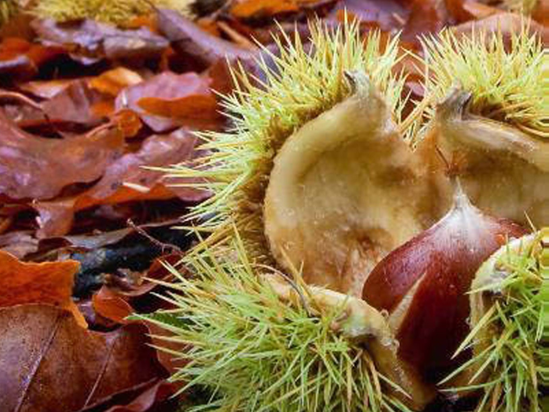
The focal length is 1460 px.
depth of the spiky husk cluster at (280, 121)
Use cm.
~28.6 cm
